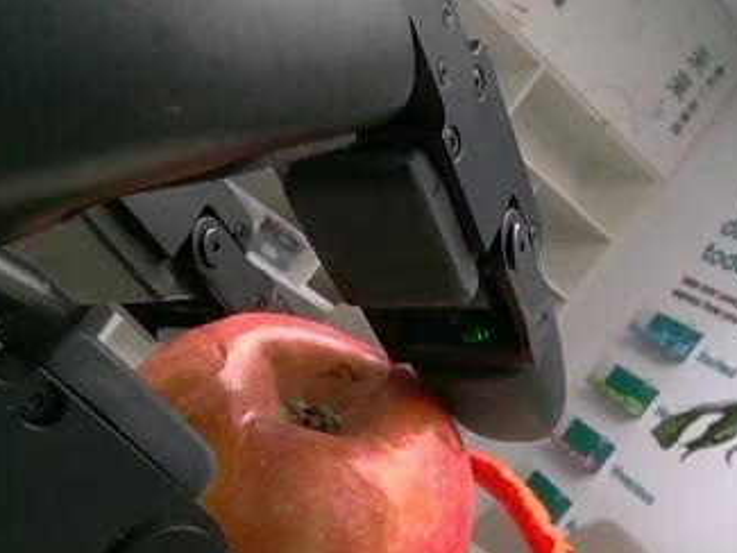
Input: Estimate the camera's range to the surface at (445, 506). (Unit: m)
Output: 0.128m
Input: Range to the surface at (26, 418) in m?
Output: 0.085m
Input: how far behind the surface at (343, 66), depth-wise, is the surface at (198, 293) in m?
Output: 0.069m
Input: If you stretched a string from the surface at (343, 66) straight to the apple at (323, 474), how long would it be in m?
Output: 0.054m
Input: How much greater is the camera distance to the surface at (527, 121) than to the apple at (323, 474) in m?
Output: 3.962m
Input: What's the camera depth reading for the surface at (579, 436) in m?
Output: 3.611m
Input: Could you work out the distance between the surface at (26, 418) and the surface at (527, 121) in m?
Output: 4.122m
